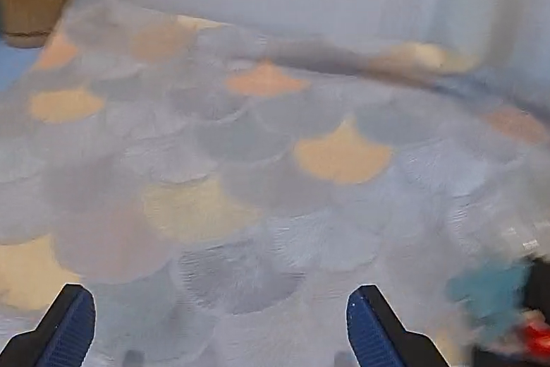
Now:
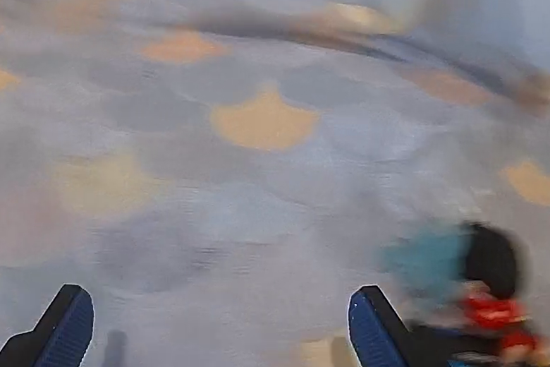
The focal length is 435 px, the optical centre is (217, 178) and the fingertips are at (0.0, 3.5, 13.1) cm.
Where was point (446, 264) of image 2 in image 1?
[508, 295]
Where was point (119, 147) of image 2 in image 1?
[204, 174]
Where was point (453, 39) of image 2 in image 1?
[516, 78]
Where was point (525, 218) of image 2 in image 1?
out of view
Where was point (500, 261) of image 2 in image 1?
out of view
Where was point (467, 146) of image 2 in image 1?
[530, 183]
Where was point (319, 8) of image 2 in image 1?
[394, 46]
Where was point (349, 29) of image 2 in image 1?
[422, 68]
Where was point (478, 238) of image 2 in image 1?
[537, 270]
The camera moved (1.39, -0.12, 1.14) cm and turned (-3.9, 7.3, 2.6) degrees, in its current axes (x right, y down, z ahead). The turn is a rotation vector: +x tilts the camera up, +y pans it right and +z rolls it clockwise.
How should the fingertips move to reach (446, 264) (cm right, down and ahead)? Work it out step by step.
Same point in image 1: (508, 295)
Lens distortion: too large to triangulate
Estimated depth ≈ 16.0 cm
Right of the camera ≈ 9.5 cm
Down from the camera ≈ 3.6 cm
From the fingertips = (right, down, depth) - fingertips = (9.5, 3.6, 16.0) - (0.0, 3.5, 13.1) = (9.5, 0.1, 2.9) cm
If I closed now, would that point be between the fingertips? no
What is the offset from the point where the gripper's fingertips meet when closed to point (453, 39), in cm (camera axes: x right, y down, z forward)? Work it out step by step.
Same point in image 1: (516, 78)
Lens distortion: too large to triangulate
Estimated depth ≈ 27.9 cm
Right of the camera ≈ 17.6 cm
Down from the camera ≈ -10.4 cm
From the fingertips = (right, down, depth) - fingertips = (17.6, -10.4, 27.9) - (0.0, 3.5, 13.1) = (17.6, -13.9, 14.8) cm
If I closed now, would that point be between the fingertips? no
